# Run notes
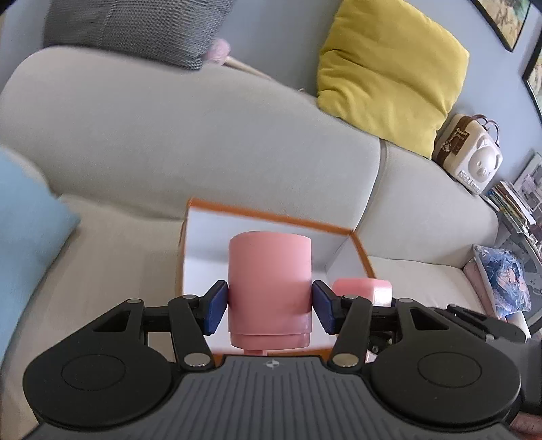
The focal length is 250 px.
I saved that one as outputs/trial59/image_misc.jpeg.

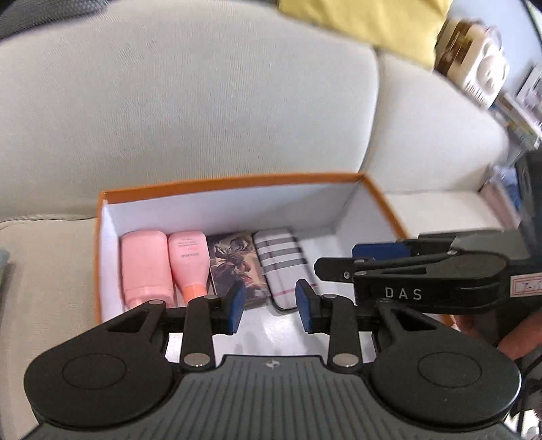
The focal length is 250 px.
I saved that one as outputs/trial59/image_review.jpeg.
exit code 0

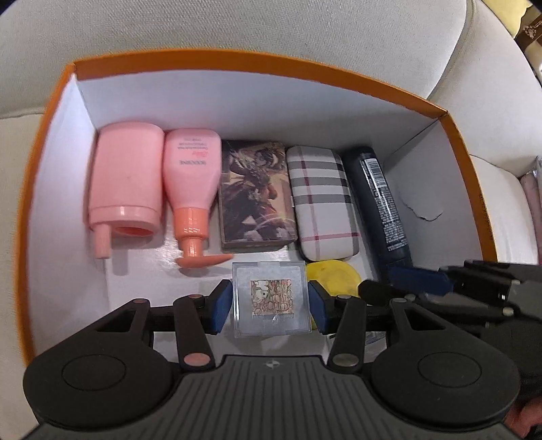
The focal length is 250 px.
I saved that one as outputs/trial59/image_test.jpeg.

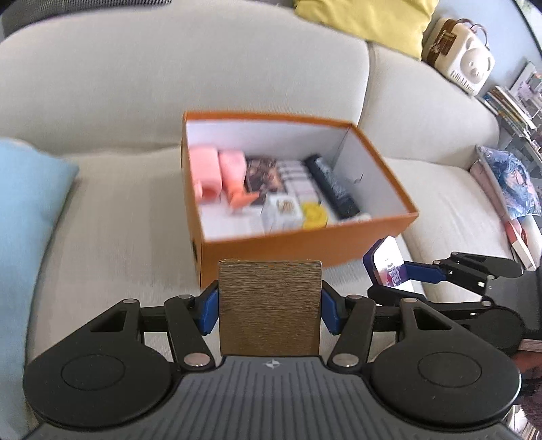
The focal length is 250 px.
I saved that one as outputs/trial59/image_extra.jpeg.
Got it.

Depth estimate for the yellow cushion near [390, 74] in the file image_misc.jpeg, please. About 46.8 cm from the camera.
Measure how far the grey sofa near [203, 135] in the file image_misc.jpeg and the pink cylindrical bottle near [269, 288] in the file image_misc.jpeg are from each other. It's about 38.9 cm.
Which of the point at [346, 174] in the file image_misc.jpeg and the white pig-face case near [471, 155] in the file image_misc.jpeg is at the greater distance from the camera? That would be the white pig-face case near [471, 155] in the file image_misc.jpeg.
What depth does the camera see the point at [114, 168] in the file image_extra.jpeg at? I'd say 37.0 cm.
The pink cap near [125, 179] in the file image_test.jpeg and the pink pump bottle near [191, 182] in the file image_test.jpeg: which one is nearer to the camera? The pink cap is closer to the camera.
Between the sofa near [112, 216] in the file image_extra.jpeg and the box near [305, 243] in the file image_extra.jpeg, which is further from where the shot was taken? The sofa is more distant.
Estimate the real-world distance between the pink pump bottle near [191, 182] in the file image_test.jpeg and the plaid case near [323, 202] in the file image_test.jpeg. 10.5 cm or so.
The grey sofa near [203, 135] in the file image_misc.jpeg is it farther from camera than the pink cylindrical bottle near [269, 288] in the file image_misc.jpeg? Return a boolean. true
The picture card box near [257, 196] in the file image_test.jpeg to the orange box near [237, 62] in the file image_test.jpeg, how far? 9.6 cm or so.
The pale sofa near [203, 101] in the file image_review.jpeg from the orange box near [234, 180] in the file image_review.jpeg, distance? About 14.8 cm.
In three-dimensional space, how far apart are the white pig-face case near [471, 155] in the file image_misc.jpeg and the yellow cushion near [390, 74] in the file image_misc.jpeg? Best guess: 42.5 cm.
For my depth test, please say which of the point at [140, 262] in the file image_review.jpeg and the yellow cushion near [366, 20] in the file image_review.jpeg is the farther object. The yellow cushion near [366, 20] in the file image_review.jpeg is more distant.
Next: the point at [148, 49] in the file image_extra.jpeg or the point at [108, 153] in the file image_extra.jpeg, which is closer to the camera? The point at [148, 49] in the file image_extra.jpeg.
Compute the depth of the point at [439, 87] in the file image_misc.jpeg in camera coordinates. The depth is 48.5 cm.
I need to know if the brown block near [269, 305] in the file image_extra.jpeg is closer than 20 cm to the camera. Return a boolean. true
